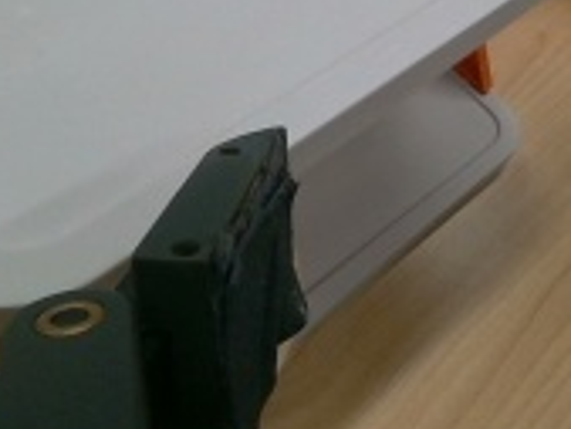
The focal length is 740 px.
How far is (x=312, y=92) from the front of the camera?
0.441 ft

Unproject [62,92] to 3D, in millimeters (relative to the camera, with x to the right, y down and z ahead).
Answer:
(-37, -21, 131)

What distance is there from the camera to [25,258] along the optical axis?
114 millimetres

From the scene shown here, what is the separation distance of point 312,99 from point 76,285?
0.167ft

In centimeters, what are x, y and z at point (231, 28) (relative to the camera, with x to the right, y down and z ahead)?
(-1.0, -3.6, 14.2)

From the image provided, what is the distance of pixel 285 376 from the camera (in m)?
0.283

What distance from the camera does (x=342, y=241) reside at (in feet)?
0.987

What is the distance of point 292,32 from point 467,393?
193 mm

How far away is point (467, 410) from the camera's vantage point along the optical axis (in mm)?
284

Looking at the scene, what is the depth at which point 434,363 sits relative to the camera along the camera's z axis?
0.292m

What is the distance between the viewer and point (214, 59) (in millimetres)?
138

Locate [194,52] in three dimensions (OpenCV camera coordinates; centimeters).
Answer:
(-1.6, -3.0, 13.8)

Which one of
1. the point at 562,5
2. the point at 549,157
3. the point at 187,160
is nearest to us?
the point at 187,160

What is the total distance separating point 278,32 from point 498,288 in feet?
0.667

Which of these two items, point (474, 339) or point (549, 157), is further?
point (549, 157)

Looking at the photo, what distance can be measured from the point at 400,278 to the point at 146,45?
0.637ft

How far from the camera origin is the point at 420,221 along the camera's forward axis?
309mm

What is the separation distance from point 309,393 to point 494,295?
0.090 m

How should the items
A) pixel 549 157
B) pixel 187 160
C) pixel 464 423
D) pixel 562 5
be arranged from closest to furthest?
pixel 187 160, pixel 464 423, pixel 549 157, pixel 562 5

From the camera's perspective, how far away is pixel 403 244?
0.305 m

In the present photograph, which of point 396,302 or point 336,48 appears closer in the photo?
point 336,48

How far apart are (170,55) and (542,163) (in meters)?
0.252

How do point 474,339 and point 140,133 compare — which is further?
point 474,339
